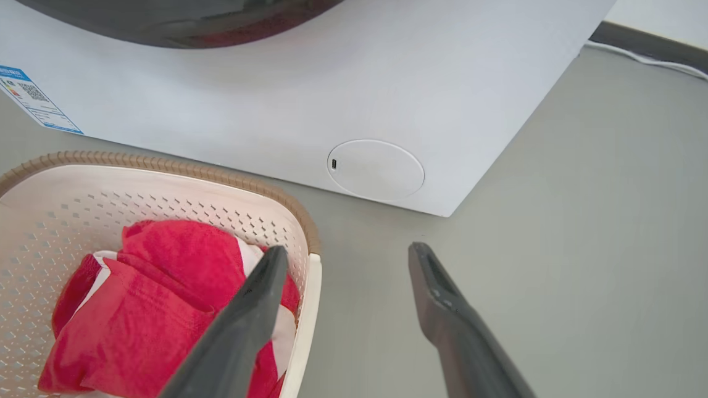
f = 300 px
> What depth does the camera see pixel column 42, row 254 at, in centimetres?
26.8 centimetres
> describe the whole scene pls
A white front-loading washing machine stands on a plain grey floor, with part of its dark door visible at the top. In front of it is a pale perforated basket with a tan rim, holding red and white fabric. Two dark gripper fingers reach in from the bottom edge, and a white cable runs along the floor at the upper right.
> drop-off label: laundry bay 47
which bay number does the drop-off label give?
The label gives bay 47.
> How far would I have to move to get from pixel column 198, row 231 to pixel column 613, row 179 in a straight line, in centimetres?
57.3 centimetres
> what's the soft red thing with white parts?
It's a crumpled piece of fabric, likely a garment.
> Guess how far the white washing machine casing at column 379, row 71 is from the lens. In centimetres, please.
21.1 centimetres
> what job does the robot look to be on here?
It looks like a laundry job, probably moving clothes between the basket and the washing machine.
> what's the real distance the white washing machine casing at column 379, row 71 to pixel column 601, row 353
In centimetres, please.
40.1 centimetres
